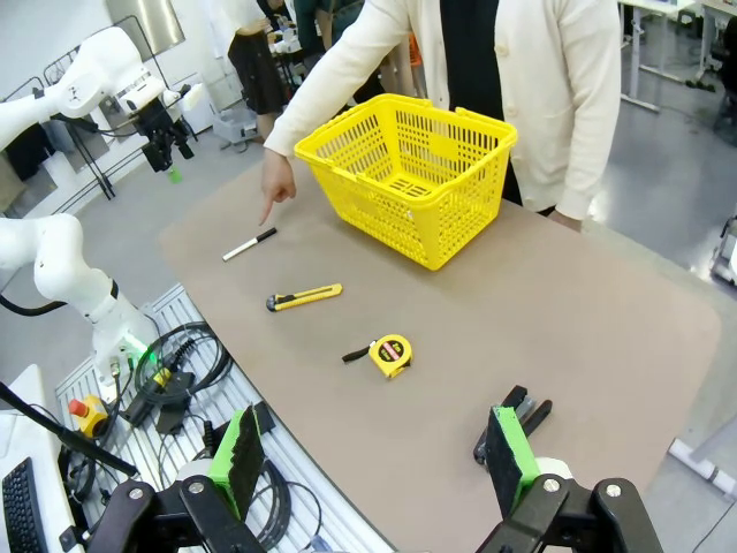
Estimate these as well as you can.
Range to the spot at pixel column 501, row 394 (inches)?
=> approximately 21.5 in
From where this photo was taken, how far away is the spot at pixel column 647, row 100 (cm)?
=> approximately 266.8 cm
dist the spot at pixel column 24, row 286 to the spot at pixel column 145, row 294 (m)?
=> approximately 1.898 m
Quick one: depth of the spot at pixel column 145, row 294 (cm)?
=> approximately 234.9 cm
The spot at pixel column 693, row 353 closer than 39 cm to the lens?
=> no
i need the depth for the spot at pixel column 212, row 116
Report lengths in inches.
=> approximately 150.5 in
